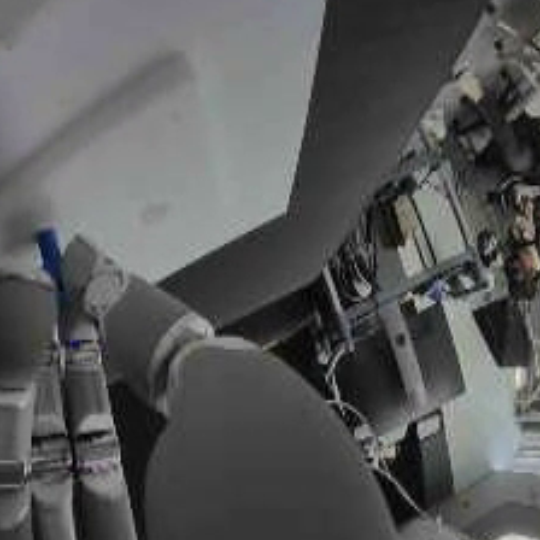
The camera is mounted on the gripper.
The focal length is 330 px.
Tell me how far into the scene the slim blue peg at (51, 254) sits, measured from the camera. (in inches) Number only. 4.0
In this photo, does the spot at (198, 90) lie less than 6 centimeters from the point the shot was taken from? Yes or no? no
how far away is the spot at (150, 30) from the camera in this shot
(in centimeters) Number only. 7.8
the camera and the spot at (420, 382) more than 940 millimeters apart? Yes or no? yes
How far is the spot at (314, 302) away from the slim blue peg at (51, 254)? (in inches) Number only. 56.3
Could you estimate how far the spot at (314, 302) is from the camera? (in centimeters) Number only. 150.0
